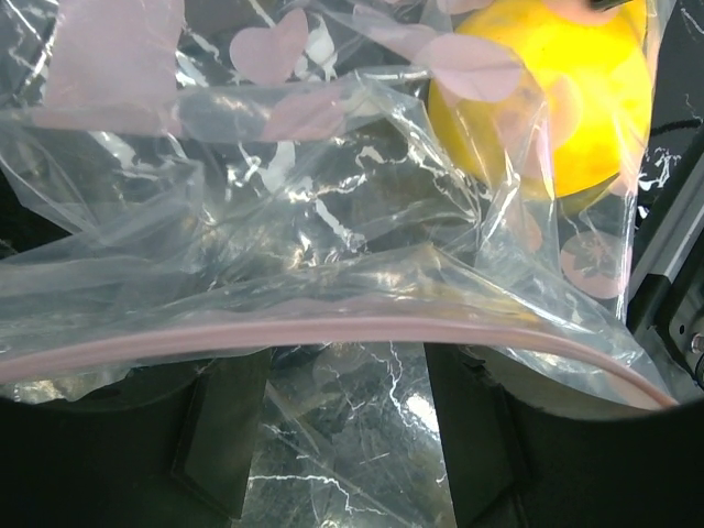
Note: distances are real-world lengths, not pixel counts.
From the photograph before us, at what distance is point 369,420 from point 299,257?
0.251 feet

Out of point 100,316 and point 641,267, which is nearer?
point 100,316

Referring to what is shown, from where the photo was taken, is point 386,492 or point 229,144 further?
point 386,492

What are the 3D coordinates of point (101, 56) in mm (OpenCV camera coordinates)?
(-82, -69, 138)

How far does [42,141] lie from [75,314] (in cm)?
5.8

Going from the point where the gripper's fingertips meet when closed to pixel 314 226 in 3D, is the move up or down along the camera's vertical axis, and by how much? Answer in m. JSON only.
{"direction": "up", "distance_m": 0.036}

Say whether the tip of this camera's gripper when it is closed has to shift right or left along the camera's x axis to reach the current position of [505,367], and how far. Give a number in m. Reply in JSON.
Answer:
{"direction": "right", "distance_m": 0.036}

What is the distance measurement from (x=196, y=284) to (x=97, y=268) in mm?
33

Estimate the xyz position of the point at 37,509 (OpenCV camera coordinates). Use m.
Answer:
(-0.031, 0.024, 0.042)

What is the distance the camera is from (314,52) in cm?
16.6

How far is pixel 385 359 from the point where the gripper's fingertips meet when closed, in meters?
0.045

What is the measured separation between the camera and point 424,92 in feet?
0.571

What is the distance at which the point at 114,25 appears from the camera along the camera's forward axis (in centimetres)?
13.7

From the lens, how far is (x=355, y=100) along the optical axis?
0.172 m

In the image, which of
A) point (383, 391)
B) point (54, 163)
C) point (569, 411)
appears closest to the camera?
point (569, 411)

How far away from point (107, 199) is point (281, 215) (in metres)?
0.061

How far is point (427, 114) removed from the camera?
0.177 m

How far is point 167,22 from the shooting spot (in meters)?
0.145

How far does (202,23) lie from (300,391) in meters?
0.140

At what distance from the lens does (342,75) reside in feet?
0.555

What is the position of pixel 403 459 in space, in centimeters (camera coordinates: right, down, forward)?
(2.3, 8.7, 19.5)

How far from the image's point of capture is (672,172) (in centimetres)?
27.0

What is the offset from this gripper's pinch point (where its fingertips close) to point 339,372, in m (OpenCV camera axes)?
(-0.004, 0.024, 0.027)

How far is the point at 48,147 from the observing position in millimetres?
140

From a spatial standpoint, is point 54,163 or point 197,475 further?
point 54,163

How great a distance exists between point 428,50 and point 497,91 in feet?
0.105

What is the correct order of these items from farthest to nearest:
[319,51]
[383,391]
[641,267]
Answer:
[641,267], [383,391], [319,51]
